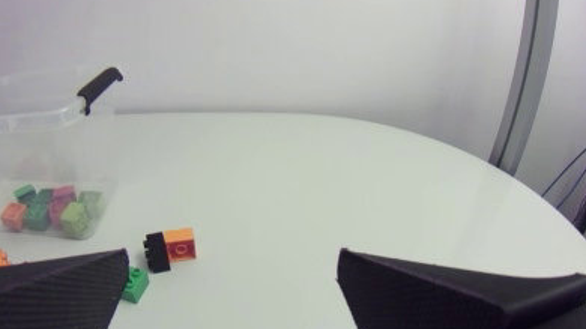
Can you tell how far the surface at (344,319) is from the camera? Answer in a sentence. From the viewpoint of this photo, the surface at (344,319) is 0.312 meters away.
The surface at (254,6) nearer to the lens than the surface at (301,197)? Answer yes or no. No
Please tell me the depth of the surface at (328,236) as seen from the camera. Answer in a sentence. The range from the camera to the surface at (328,236) is 0.416 meters.
the surface at (155,0) further from lens than the surface at (412,87)
Answer yes or no. No
Distance of the surface at (259,32) from the lens? Answer in a sentence. Measured from the camera, the surface at (259,32) is 0.676 meters away.
